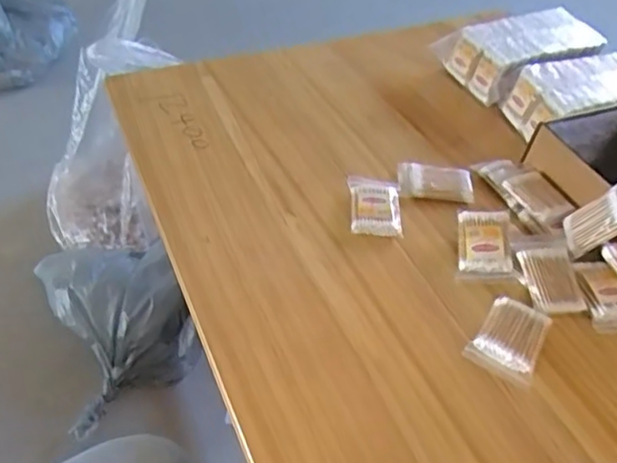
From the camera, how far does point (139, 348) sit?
1.052 m

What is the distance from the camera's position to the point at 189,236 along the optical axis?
2.290 ft

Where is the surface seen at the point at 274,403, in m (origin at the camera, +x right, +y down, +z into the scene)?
(-0.032, 0.157, 0.552)

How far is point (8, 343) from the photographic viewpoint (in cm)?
110.4

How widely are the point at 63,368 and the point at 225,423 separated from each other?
0.330 m

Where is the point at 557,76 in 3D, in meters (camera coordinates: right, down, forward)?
(0.339, -0.214, 0.878)

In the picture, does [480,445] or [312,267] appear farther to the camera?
[312,267]

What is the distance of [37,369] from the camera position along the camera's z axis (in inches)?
42.94

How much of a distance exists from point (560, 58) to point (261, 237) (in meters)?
0.534

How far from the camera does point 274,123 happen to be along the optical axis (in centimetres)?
85.7

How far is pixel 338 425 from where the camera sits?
550 millimetres

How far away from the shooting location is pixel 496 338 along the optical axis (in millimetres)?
634

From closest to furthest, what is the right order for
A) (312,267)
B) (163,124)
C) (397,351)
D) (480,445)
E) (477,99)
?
1. (480,445)
2. (397,351)
3. (312,267)
4. (163,124)
5. (477,99)

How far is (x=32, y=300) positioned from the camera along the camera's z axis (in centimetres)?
118.0

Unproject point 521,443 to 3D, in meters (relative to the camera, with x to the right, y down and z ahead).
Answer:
(0.187, 0.189, 0.568)

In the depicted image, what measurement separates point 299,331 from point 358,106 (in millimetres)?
420

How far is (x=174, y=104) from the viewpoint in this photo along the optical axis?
861mm

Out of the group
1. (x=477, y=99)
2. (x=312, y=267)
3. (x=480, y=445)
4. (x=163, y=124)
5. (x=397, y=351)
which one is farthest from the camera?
(x=477, y=99)

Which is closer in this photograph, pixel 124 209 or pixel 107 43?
pixel 107 43

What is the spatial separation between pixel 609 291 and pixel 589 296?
2.6 cm

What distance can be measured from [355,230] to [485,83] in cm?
36.4

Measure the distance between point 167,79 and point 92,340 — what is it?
492mm

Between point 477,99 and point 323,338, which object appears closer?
point 323,338
